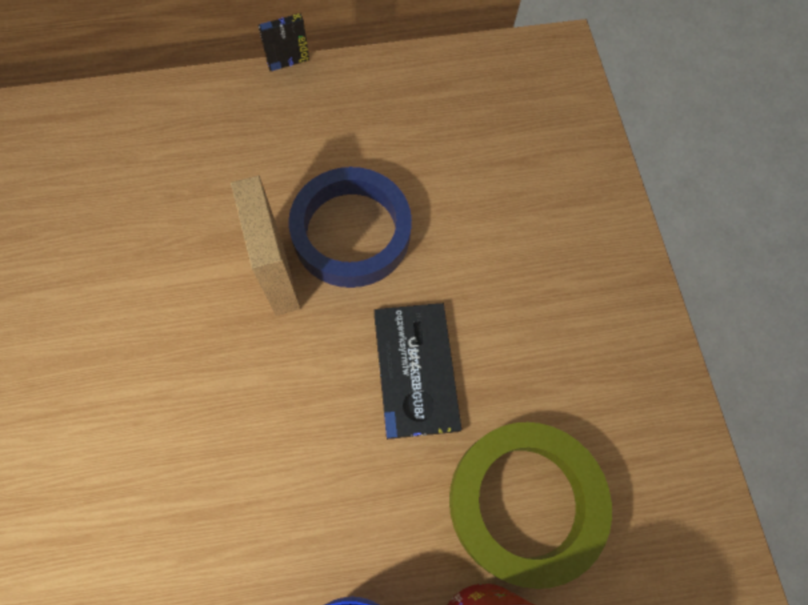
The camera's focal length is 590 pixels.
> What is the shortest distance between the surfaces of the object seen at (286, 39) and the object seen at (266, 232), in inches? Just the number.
6.9
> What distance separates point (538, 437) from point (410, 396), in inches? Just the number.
4.0
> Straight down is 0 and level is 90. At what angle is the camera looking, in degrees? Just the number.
20
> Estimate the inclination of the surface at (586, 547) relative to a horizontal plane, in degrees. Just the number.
0
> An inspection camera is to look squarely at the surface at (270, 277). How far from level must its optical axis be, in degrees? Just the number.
0
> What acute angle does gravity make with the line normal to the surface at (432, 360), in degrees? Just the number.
0
